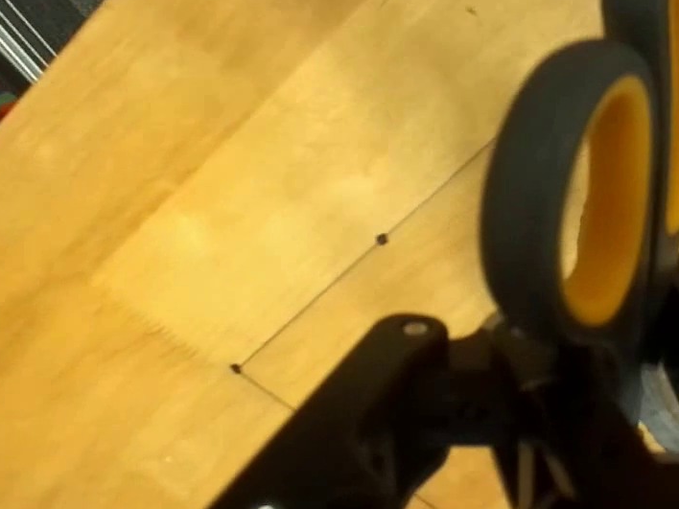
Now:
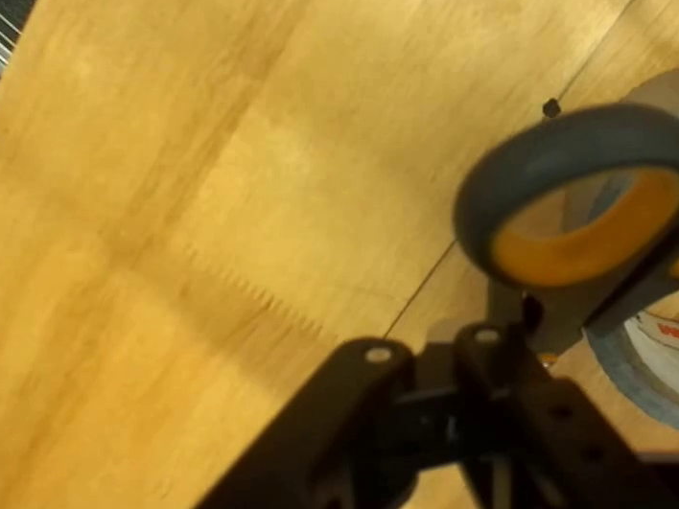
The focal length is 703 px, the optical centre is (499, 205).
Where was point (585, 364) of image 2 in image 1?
hidden
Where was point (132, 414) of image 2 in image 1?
[42, 388]
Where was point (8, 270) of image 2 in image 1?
out of view
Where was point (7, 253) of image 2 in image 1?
out of view
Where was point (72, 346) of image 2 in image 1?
[2, 335]
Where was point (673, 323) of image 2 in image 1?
hidden
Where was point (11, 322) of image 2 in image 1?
out of view
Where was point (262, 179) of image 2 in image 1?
[168, 248]
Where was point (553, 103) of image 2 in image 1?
[384, 235]
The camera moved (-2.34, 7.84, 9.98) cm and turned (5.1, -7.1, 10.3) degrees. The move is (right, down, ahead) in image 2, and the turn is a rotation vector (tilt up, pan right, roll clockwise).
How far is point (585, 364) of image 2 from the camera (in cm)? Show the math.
In image 1: hidden, so can't triangulate
Depth ≈ 24.1 cm
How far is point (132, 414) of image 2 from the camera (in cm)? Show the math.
In image 1: (42, 388)
Lens distortion: small
With the camera's turn undone = (42, 388) rotated by (-5.1, 7.1, -10.3) degrees = (188, 511)
Disparity in y = 511 − 414 = 97 px
Pixels from centre = 511 − 205 = 306 px
Depth = (focal length × move down − pixels from centre × move ahead) ÷ disparity = (703 × 7.84 − 306 × 9.98) ÷ 97 = (5511.52 − 3053.88) ÷ 97 = 2457.64 ÷ 97 = 25.3 cm
